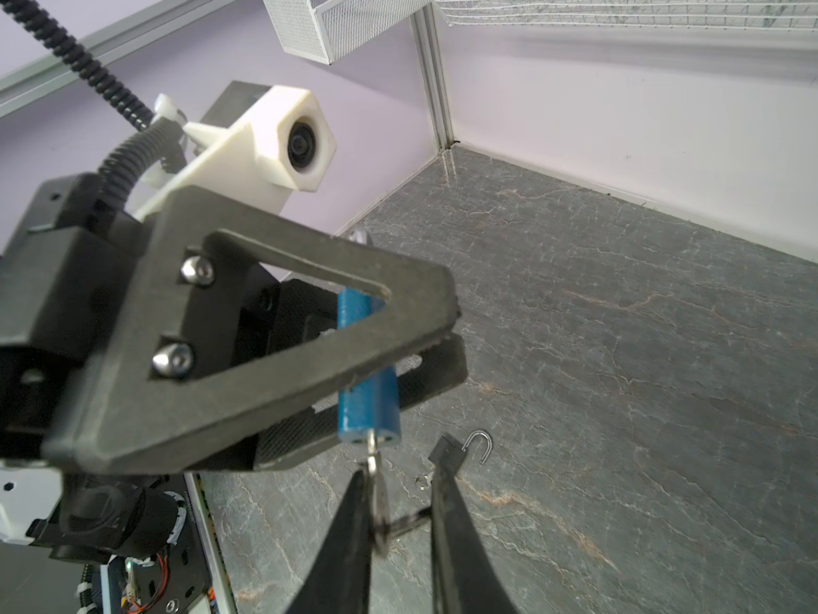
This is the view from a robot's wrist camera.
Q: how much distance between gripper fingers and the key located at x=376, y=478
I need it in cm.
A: 0.8 cm.
